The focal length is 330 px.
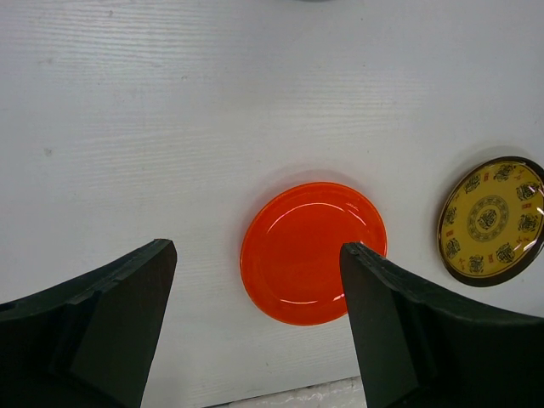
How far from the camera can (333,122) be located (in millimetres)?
310

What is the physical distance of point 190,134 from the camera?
11.31 inches

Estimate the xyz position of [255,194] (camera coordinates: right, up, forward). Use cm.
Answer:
(-1.2, 1.4, 31.2)

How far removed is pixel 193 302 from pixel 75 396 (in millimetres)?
258

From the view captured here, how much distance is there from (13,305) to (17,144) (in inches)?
9.71

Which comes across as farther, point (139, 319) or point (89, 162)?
point (89, 162)

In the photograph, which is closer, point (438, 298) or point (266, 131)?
point (438, 298)

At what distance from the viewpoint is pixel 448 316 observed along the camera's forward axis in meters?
0.07

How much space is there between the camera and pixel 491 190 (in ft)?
1.19

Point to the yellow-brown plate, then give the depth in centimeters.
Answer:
[493,219], 37.2 centimeters

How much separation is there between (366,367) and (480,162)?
32.7 centimetres

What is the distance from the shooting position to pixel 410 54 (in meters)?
0.31

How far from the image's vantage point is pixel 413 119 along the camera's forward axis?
324 mm

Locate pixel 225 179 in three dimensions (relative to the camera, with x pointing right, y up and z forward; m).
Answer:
(-0.039, 0.027, 0.303)

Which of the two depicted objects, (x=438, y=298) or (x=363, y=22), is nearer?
(x=438, y=298)

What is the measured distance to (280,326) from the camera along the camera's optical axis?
1.166 ft

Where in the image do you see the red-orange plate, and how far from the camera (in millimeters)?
[314, 252], 332 millimeters

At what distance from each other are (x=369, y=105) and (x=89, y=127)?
24.7cm

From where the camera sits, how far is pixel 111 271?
10.1 cm
